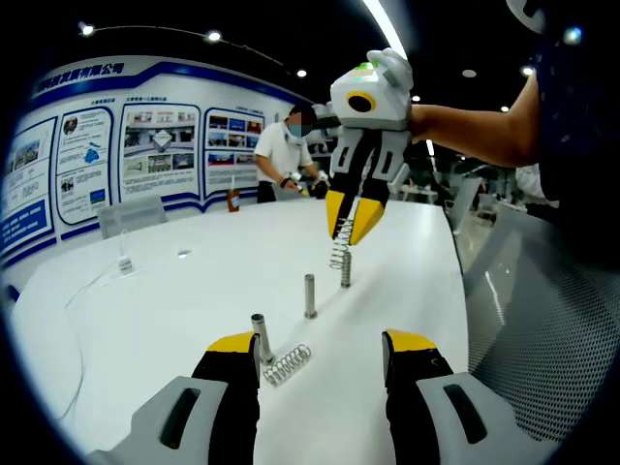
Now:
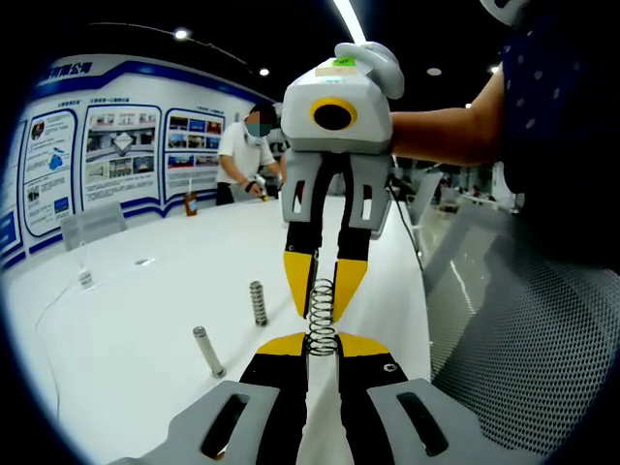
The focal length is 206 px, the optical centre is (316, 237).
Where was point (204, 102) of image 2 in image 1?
[244, 102]
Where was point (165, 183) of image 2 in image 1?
[205, 180]
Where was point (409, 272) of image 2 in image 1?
[450, 276]
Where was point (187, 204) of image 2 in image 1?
[229, 200]
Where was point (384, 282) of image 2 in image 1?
[426, 283]
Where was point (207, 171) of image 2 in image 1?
[248, 170]
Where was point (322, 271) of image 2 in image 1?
[368, 270]
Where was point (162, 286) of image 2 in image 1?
[207, 276]
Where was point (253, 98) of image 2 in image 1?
[292, 99]
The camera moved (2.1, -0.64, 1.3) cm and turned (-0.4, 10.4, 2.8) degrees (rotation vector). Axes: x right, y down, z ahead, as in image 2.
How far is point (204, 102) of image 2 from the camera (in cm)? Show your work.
In image 1: (244, 102)
Lens distortion: too large to triangulate
Estimated depth ~ 191.7 cm
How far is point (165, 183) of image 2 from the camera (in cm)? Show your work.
In image 1: (205, 180)
Lens distortion: too large to triangulate
Estimated depth ~ 178.1 cm
